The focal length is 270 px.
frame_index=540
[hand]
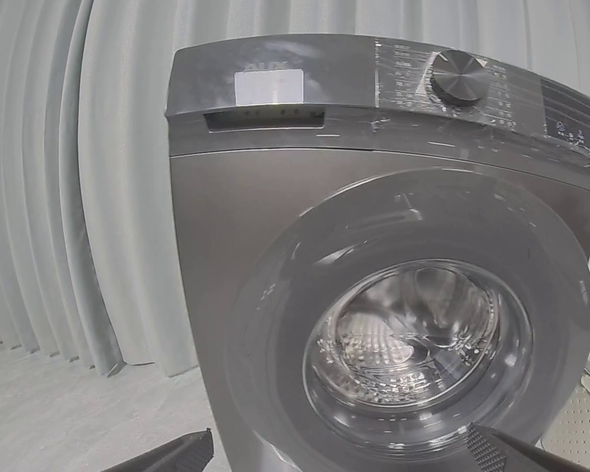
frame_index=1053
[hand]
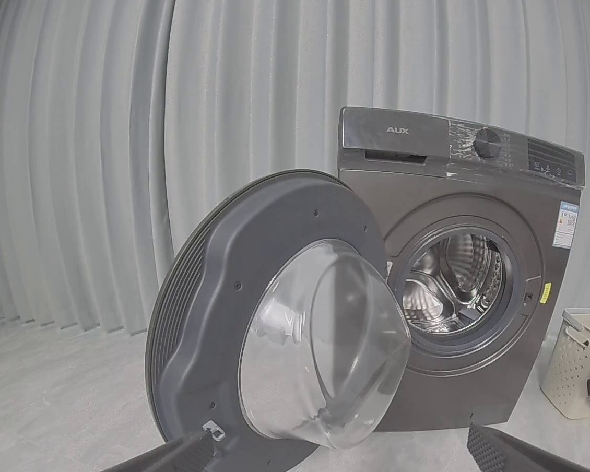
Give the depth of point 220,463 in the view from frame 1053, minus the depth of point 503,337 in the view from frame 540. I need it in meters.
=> -0.064 meters
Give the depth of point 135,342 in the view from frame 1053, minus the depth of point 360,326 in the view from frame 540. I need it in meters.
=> 0.616 meters
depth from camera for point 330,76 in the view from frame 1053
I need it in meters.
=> 0.957 meters
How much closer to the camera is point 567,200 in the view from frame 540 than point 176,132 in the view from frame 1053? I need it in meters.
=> 0.854 meters
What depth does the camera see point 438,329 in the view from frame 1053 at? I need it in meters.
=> 0.655 meters
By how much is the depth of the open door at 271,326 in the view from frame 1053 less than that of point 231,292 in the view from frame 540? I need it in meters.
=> 0.046 meters
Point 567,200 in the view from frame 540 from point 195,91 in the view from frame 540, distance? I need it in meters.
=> 0.423 meters
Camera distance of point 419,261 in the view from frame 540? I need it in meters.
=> 0.261 meters
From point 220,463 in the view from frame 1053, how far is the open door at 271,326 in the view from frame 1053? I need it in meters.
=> 0.169 meters
